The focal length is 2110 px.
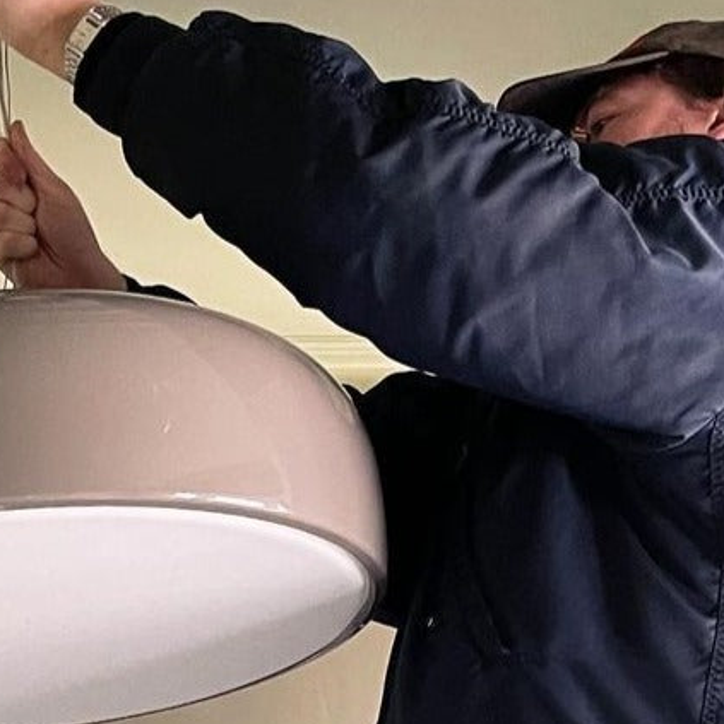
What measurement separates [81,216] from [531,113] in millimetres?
272

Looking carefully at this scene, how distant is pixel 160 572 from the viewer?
91cm

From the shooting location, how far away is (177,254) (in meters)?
2.28

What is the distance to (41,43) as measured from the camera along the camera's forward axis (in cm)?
101

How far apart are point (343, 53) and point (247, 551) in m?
0.22

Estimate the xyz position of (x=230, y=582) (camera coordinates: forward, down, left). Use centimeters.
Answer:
(94, 10, 6)

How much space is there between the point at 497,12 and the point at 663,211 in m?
0.77

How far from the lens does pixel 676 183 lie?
95 cm

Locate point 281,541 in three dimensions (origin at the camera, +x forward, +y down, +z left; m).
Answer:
(0.90, 0.08, 0.03)

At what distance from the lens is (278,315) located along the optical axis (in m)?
2.50

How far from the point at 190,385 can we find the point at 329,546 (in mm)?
106

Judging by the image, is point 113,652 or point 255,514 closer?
point 255,514

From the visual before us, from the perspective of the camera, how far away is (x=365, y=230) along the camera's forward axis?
876mm

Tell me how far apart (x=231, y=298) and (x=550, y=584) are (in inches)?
57.1

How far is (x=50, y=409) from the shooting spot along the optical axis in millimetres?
821

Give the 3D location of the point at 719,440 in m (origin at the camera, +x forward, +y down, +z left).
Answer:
(1.01, 0.04, -0.17)

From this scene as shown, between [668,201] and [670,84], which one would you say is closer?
[668,201]

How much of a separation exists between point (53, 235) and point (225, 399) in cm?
34

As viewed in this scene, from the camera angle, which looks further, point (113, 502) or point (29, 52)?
point (29, 52)

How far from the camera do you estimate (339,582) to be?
3.13ft

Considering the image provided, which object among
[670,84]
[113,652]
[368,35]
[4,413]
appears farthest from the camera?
[368,35]

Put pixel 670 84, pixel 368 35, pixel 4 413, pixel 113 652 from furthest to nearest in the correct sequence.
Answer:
pixel 368 35, pixel 670 84, pixel 113 652, pixel 4 413

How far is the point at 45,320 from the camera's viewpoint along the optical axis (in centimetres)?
84
